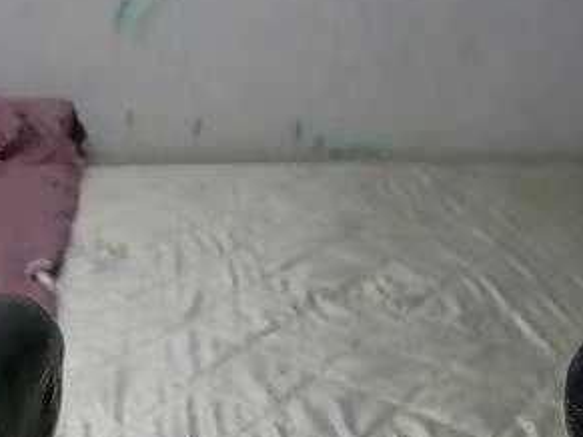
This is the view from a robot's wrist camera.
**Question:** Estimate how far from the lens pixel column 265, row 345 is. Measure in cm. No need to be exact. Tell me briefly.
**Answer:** Depth: 88 cm.

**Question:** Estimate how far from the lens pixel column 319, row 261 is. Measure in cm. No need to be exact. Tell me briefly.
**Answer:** Depth: 109 cm.

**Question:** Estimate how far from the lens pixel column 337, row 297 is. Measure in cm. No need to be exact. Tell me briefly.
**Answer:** Depth: 99 cm.

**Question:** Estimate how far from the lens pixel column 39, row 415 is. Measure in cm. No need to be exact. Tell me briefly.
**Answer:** Depth: 9 cm.

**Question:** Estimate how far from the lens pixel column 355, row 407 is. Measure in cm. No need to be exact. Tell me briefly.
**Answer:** Depth: 77 cm.

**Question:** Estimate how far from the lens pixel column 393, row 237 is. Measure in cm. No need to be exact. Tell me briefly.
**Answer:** Depth: 118 cm.

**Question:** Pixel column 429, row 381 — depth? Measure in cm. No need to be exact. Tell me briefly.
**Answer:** Estimated at 82 cm.

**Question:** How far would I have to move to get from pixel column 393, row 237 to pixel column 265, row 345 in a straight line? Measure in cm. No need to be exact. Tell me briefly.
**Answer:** Around 37 cm, point to point.

